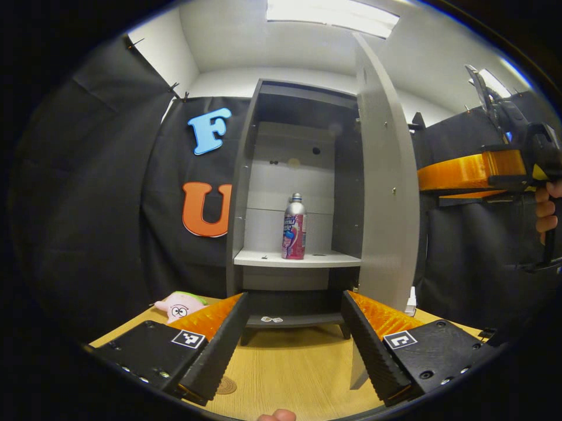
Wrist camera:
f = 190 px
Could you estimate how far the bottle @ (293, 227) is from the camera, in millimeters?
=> about 479 millimeters
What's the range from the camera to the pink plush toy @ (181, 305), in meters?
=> about 0.487 meters
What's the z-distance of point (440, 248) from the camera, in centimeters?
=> about 85.5 centimeters
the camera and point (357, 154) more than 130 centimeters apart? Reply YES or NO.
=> NO
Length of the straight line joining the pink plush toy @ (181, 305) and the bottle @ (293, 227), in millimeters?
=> about 484 millimeters
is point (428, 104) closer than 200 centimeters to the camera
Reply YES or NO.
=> YES
